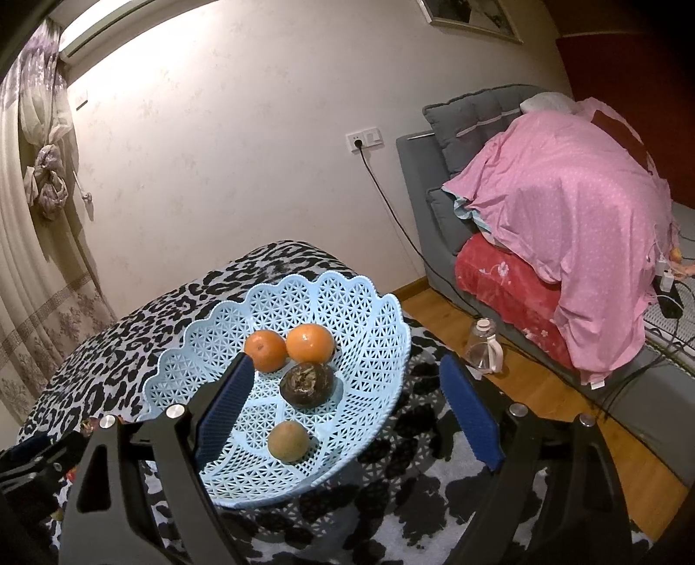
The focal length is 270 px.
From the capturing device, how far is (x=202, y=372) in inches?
8.55

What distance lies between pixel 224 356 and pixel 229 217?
1010mm

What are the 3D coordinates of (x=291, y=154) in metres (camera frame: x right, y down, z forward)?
(-0.238, -0.589, 1.083)

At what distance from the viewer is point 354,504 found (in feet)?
0.372

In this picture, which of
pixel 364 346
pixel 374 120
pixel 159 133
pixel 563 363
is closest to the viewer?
pixel 364 346

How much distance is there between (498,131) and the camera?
1067 mm

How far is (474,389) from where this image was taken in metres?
0.081

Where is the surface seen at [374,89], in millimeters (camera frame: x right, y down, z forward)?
(153, -984, 1075)

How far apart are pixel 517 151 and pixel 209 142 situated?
1.322 m

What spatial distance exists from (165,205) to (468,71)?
6.222 feet

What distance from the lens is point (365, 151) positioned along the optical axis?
1.181 meters

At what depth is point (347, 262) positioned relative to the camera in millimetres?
1346

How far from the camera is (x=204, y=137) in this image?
92.8 centimetres

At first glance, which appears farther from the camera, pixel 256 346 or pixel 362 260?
pixel 362 260

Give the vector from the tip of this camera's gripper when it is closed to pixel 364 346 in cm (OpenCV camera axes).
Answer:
(1.5, 1.1, 7.5)

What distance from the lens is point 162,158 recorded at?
89.2 cm

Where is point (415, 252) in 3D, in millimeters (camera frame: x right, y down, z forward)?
(395, -182, 1451)

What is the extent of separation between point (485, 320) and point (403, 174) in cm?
83.3

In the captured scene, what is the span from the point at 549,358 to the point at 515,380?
15.6 cm

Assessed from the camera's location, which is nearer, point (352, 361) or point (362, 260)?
point (352, 361)

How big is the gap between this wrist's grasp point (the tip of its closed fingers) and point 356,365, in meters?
0.078

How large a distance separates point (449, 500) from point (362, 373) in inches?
4.47

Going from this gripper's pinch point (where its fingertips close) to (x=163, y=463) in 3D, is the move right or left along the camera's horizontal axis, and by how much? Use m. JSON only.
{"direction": "left", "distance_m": 0.048}

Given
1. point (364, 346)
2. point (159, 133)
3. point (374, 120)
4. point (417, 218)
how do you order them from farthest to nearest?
1. point (417, 218)
2. point (374, 120)
3. point (159, 133)
4. point (364, 346)

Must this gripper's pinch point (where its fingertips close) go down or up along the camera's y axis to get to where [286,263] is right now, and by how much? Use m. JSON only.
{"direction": "up", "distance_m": 0.074}

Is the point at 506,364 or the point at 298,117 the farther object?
the point at 298,117

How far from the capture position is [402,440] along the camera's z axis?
0.144 m
